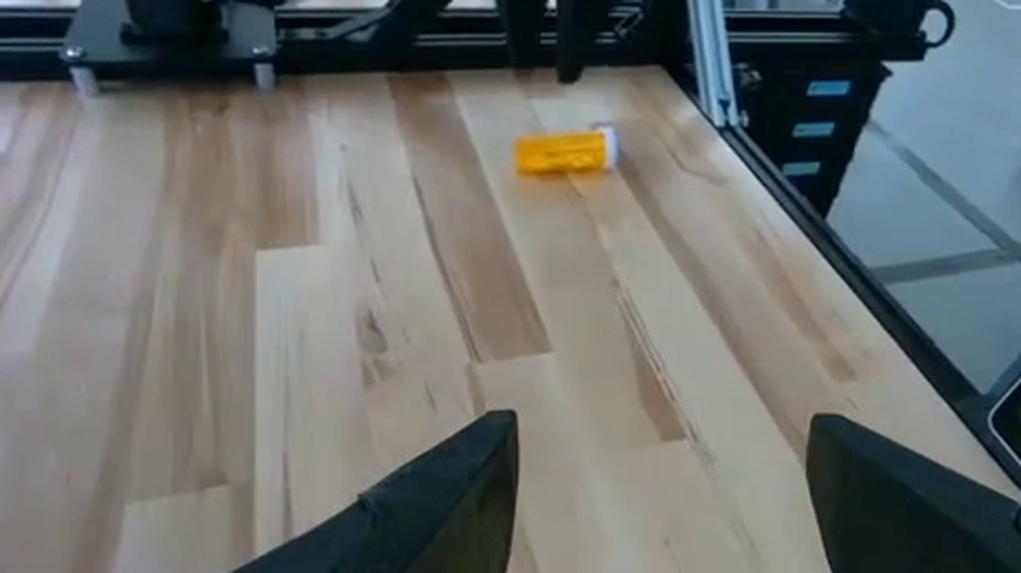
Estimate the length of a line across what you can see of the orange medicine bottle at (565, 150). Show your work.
Physical size ≈ 6.5 cm
Edges: (516, 154), (619, 147)
Apparent size = √((619 − 516)² + (154 − 147)²) = 103 px
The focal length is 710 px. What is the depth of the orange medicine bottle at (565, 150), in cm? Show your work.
Distance = focal length × physical size / apparent size = 710 × 6.5 / 103 = 44.8 cm
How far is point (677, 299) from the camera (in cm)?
38.1
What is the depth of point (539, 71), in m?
0.56
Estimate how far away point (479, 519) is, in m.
0.08
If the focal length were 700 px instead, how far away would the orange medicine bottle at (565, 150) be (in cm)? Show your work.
Distance = focal length × physical size / apparent size = 700 × 6.5 / 103 = 44.2 cm
